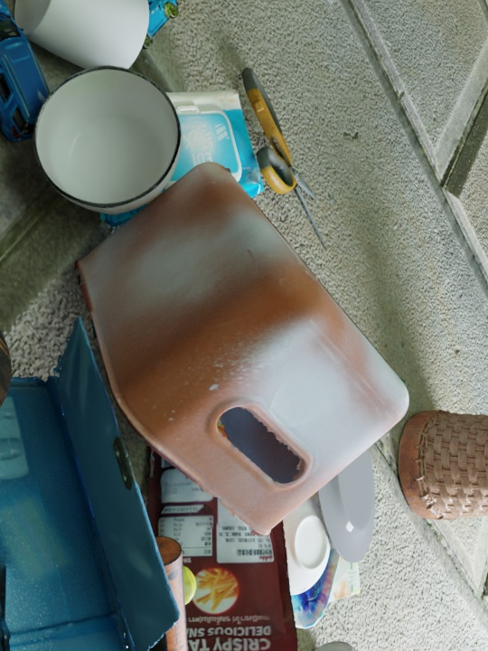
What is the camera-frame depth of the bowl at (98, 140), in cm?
67.3
